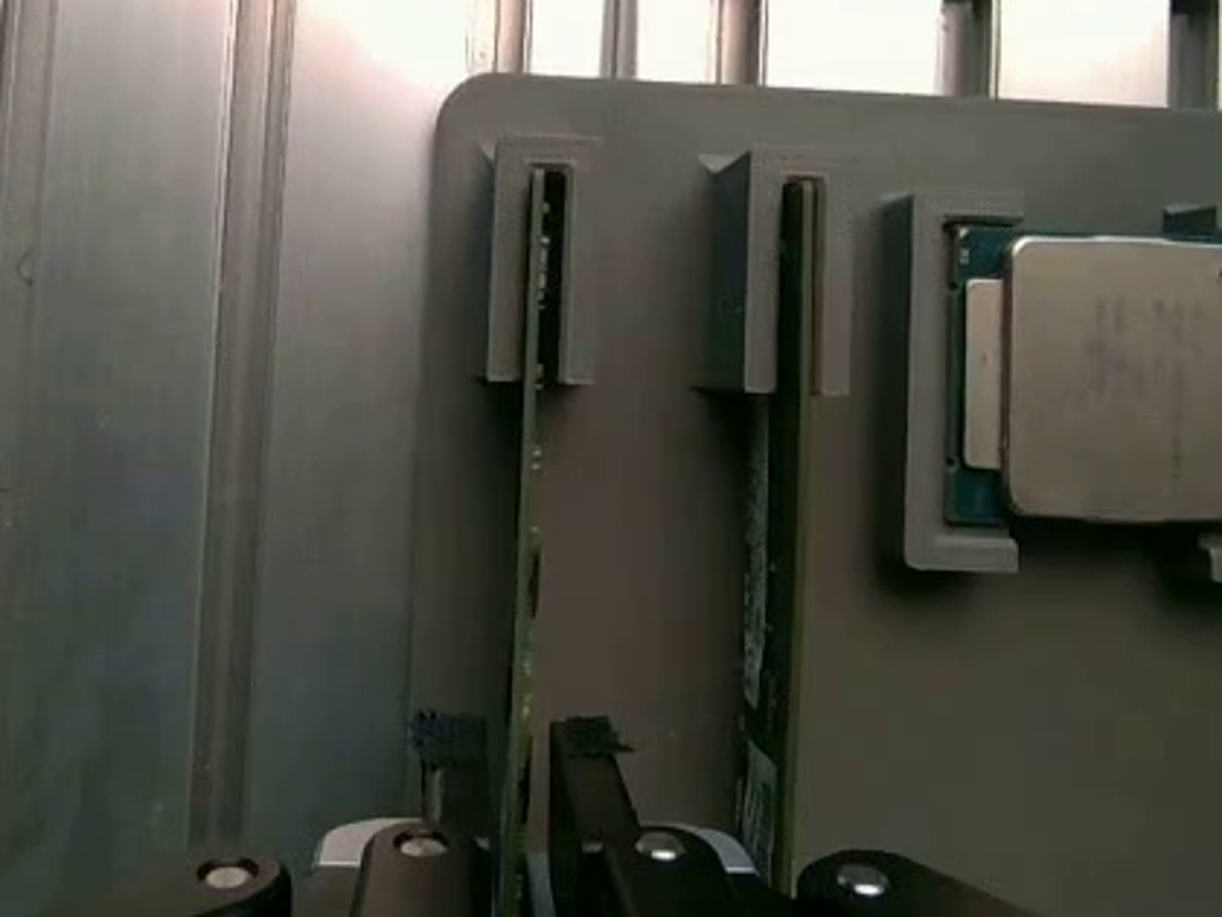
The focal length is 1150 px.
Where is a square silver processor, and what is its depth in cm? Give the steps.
Position in the image: (1127, 417)
Endpoints: (1128, 240), (1128, 522)
Size in pixels = 522 - 240 = 282 px
Actual size ≈ 4.2 cm
Depth = focal length × actual size / size in pixels = 1150 × 4.2 / 282 = 17.1 cm
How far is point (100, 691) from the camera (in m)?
0.19
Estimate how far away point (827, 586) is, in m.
0.18
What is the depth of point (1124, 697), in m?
0.18
